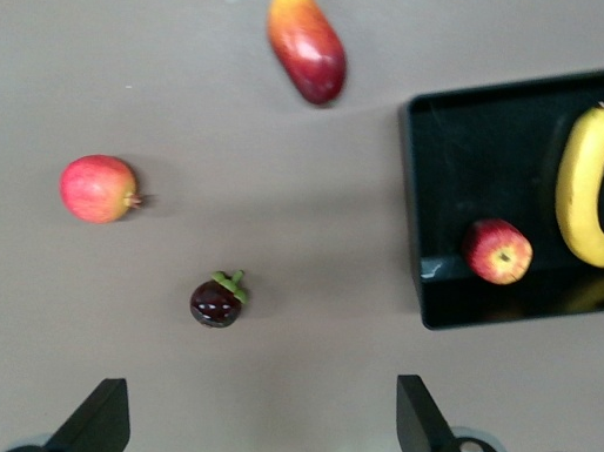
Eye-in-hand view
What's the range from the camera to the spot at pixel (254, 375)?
I'd estimate 61.4 cm.
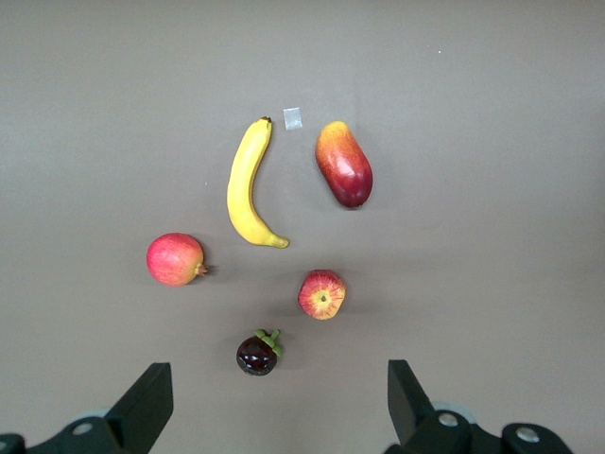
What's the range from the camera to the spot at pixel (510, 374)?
I'd estimate 57.5 cm.
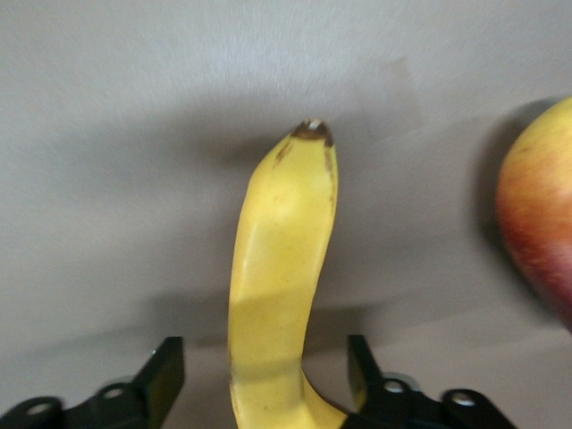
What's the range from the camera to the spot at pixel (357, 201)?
I'd estimate 15.5 cm.
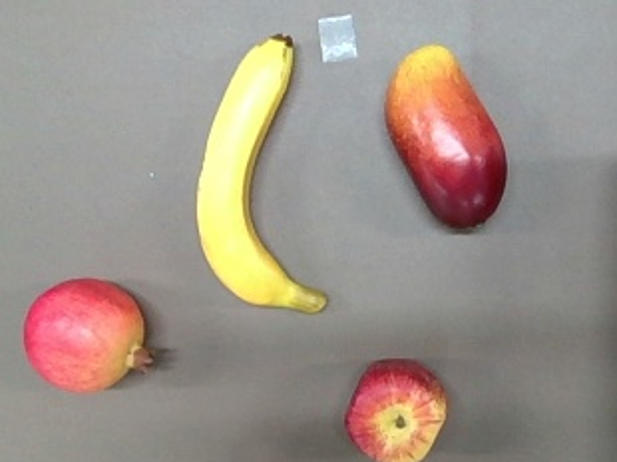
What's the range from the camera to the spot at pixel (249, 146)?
I'd estimate 52.1 cm.
